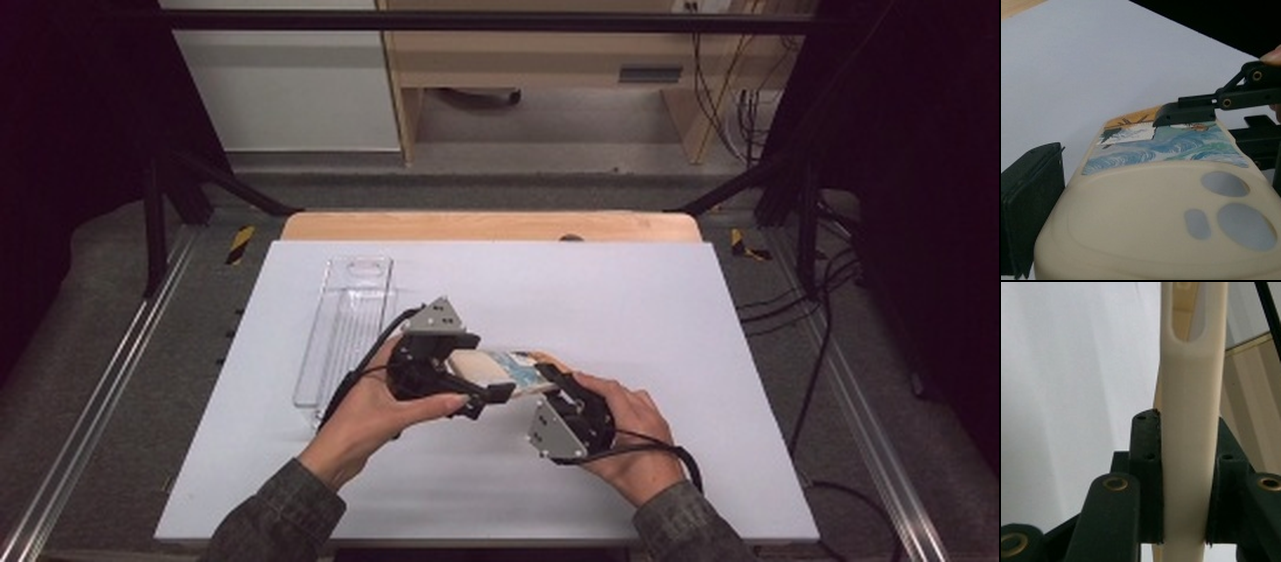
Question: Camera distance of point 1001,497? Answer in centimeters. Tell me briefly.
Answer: Depth: 15.5 centimetres.

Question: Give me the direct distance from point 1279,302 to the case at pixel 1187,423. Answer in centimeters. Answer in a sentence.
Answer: My estimate is 149.0 centimetres.

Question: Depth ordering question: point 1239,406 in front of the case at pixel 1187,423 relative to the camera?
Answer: no

